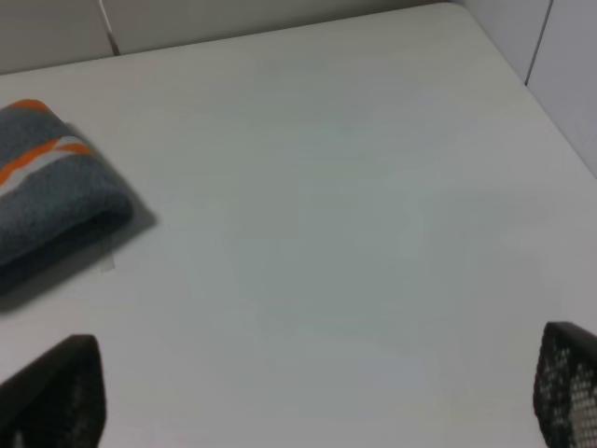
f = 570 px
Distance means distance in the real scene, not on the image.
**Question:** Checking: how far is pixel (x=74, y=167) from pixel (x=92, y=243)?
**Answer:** Estimated: 6.6 cm.

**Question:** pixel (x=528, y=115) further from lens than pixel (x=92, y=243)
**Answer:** yes

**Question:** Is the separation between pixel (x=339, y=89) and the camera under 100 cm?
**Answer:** yes

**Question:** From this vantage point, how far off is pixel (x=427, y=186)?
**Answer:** Roughly 50.5 cm from the viewpoint.

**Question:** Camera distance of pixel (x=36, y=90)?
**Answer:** The depth is 60.9 cm.

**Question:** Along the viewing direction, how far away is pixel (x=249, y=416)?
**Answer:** 38.0 cm from the camera.

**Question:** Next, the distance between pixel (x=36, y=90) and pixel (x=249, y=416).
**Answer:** Looks like 43.1 cm.

